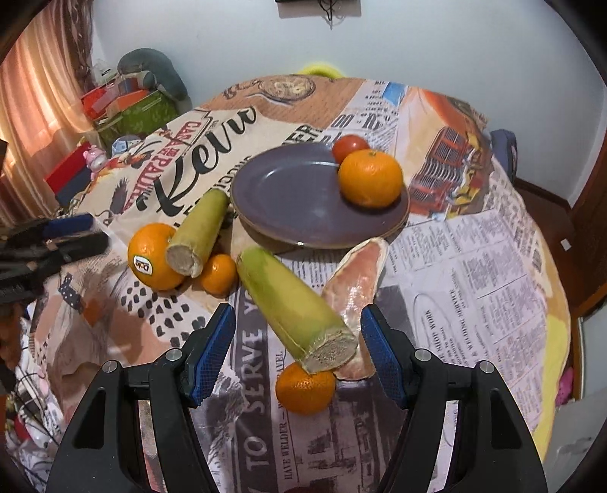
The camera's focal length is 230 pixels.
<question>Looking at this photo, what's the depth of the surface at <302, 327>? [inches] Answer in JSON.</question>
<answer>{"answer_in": 5}</answer>
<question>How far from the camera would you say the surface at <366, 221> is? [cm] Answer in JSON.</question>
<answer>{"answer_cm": 22}</answer>
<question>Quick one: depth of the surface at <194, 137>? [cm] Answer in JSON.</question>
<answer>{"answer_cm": 37}</answer>
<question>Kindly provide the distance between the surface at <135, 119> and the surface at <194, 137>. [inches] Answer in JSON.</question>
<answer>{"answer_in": 44}</answer>
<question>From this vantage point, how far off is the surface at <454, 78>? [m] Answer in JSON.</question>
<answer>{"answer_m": 0.75}</answer>
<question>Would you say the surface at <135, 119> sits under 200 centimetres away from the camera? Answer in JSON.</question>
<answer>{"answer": true}</answer>
